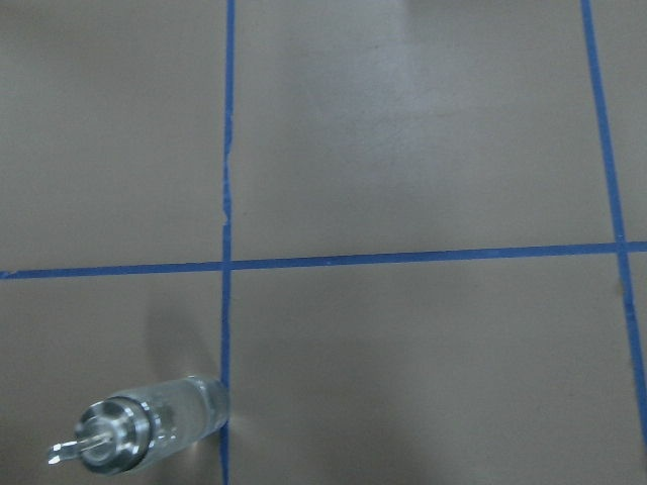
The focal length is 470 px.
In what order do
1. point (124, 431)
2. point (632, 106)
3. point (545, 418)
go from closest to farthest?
1. point (124, 431)
2. point (545, 418)
3. point (632, 106)

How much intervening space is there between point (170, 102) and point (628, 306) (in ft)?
1.768

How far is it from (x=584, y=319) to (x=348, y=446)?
10.28 inches

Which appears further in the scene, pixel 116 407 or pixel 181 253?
pixel 181 253

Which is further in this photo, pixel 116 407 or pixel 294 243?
pixel 294 243

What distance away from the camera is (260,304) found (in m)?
0.500

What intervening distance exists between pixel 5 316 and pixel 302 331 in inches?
13.82

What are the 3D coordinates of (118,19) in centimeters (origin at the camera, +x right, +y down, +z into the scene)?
(-26.0, -27.9, 58.8)

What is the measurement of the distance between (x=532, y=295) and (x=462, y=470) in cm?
18.1

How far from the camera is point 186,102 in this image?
554 millimetres

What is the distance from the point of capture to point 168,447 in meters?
0.370

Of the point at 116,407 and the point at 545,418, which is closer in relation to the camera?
the point at 116,407

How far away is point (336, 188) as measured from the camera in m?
0.510

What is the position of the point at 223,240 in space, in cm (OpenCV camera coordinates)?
(-11.2, 0.0, 51.8)

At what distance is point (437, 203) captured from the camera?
1.611 ft

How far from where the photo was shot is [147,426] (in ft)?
1.136

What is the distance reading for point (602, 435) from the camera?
43.2 cm

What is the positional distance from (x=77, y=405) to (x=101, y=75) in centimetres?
39.1

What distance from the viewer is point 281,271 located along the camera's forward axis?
50.2cm

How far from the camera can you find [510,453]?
441 mm

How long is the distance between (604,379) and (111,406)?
0.431 meters

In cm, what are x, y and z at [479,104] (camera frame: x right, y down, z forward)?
(16.6, -14.7, 50.2)

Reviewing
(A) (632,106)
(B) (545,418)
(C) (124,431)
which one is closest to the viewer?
(C) (124,431)
